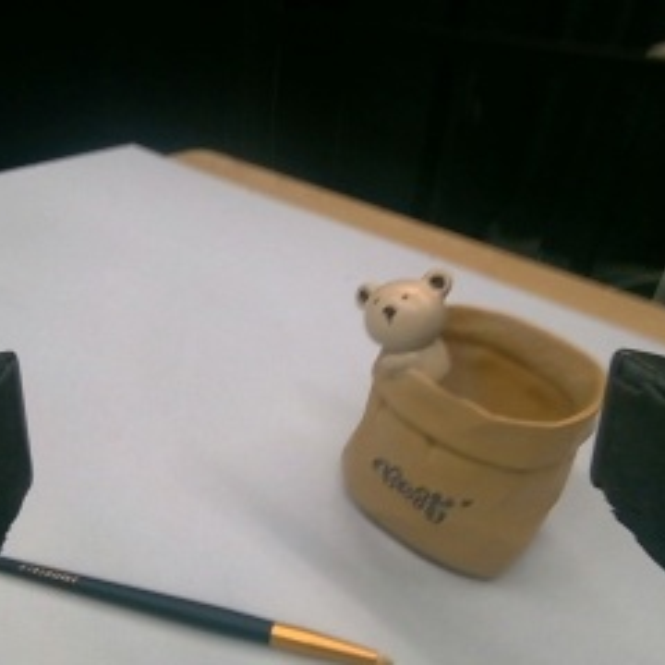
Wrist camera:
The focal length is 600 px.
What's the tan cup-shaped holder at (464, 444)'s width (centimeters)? I'd put it at 7.3 centimeters.
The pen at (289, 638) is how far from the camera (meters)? Close to 0.199 meters.
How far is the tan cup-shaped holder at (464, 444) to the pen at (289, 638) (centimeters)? roughly 8.6 centimeters
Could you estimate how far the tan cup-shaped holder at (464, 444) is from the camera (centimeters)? Estimated at 19.8 centimeters.
